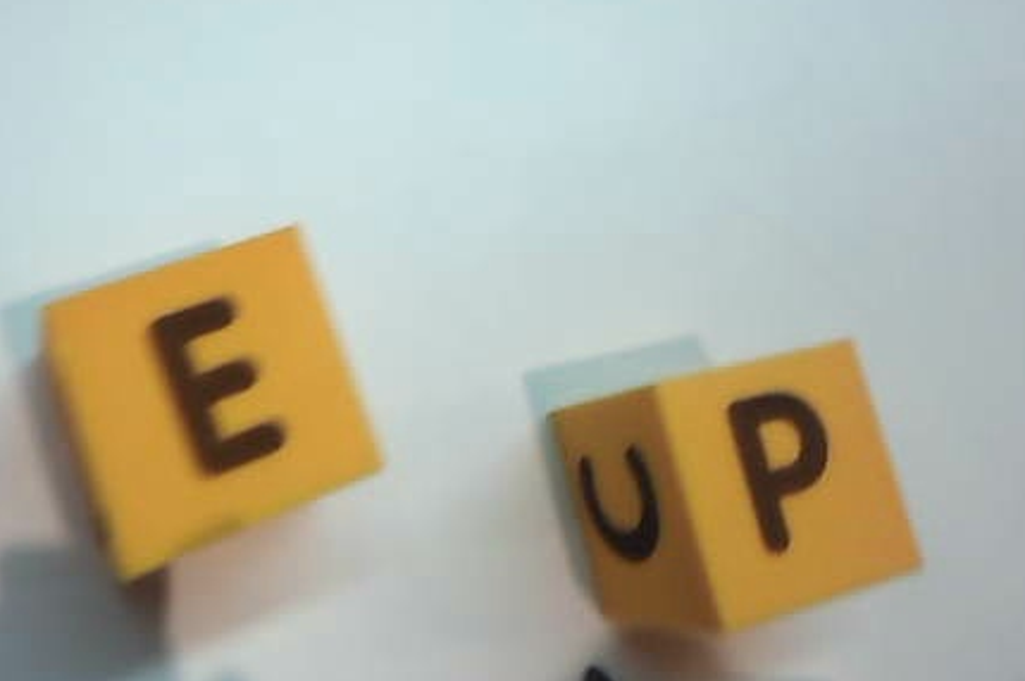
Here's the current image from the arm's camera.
- Width of the yellow block near x=210, y=403 please.
- Approx. 5.1 centimeters.
- Tell me the distance between the camera and the yellow block near x=210, y=403.
- Approx. 19.5 centimeters.
